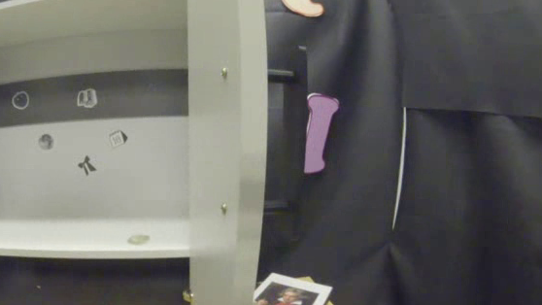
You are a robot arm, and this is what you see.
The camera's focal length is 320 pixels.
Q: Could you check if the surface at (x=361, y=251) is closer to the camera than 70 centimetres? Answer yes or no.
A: no
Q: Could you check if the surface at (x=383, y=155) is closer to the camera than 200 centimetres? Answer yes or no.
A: yes
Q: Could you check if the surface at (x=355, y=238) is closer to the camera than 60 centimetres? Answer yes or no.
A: no
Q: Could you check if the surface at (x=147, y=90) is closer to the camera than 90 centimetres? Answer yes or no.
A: yes
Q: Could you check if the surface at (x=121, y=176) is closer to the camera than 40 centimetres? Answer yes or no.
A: no
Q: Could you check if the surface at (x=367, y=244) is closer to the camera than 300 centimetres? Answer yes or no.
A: yes
